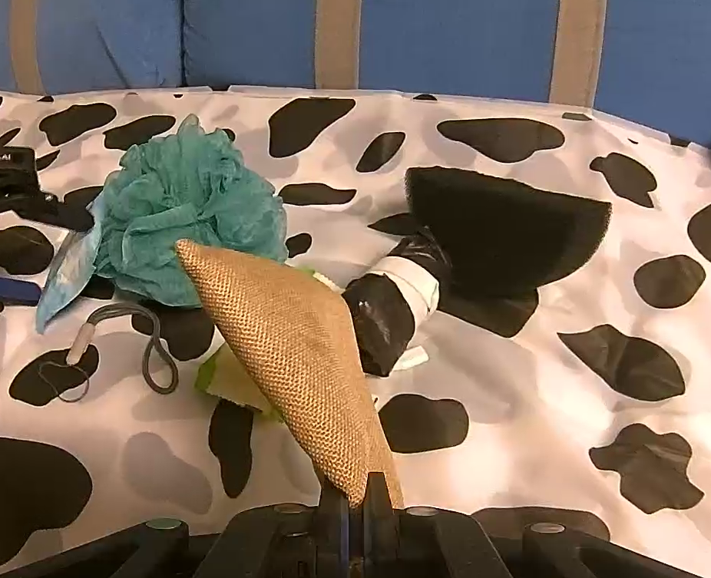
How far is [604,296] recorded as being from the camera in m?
0.345

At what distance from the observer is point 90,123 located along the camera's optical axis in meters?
0.566

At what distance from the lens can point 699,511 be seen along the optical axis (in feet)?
0.736

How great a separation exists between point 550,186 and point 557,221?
5.29 inches

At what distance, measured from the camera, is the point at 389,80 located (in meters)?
0.521

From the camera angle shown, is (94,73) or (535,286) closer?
(535,286)

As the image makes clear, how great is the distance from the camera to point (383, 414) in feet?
0.951

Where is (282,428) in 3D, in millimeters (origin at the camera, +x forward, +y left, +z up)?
(287, 38, -71)

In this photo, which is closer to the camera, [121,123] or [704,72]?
[704,72]

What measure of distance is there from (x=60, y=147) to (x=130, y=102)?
0.315ft

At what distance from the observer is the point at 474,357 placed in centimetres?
30.8

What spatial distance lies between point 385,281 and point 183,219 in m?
0.122

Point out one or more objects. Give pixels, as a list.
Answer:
- burlap pouch (296, 351)

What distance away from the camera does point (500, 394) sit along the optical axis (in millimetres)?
286

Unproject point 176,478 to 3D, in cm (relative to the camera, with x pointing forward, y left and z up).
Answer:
(26.5, 8.9, -9.3)

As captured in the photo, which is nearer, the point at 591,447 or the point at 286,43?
the point at 591,447

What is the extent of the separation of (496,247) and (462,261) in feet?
0.080

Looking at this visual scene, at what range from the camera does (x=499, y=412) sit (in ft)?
0.909
